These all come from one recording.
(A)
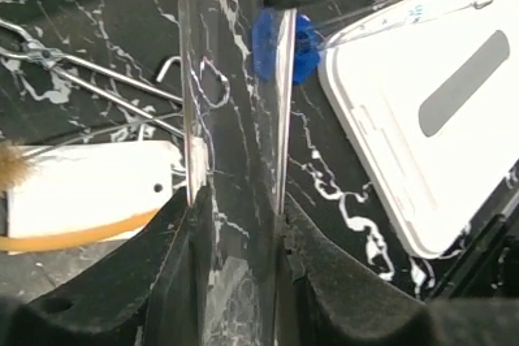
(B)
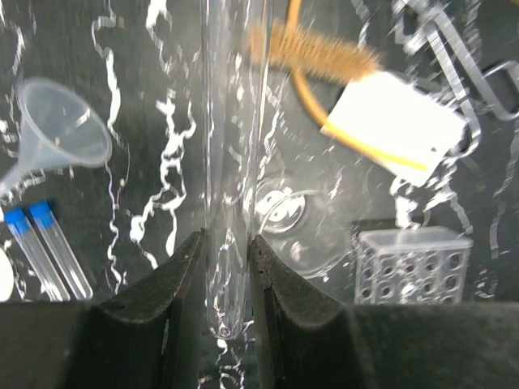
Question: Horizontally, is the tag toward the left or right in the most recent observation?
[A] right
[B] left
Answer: [A]

